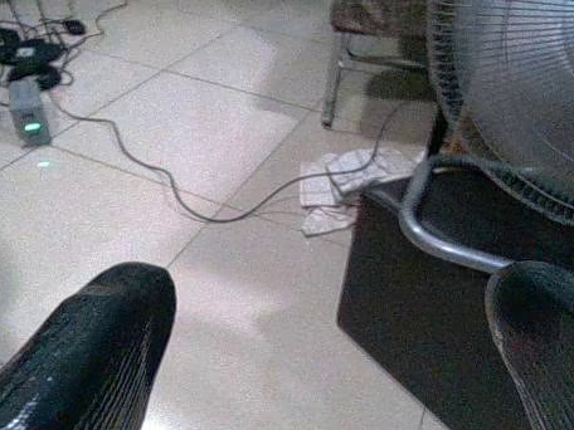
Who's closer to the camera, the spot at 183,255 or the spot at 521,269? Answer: the spot at 521,269
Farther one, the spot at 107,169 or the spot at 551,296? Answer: the spot at 107,169
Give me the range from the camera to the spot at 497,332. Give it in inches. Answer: around 3.9 inches
